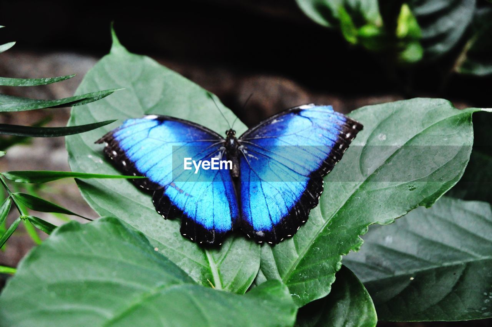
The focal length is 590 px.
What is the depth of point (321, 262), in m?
0.226
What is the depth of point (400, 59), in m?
0.328
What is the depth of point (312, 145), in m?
0.257
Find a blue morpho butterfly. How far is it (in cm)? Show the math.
Position in the image: (251, 179)
Edges: (119, 169), (340, 159)
Apparent size = √((340 - 119)² + (169 - 159)²) = 221 px
True size ≈ 9.5 cm
Distance = focal length · true size / apparent size = 590 · 9.5 / 221 = 25.4 cm
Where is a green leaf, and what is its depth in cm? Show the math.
Position in the image: (135, 202)
Edges: (103, 58), (216, 287)
Apparent size = √((216 - 103)² + (287 - 58)²) = 255 px
True size ≈ 10.9 cm
Distance = focal length · true size / apparent size = 590 · 10.9 / 255 = 25.2 cm
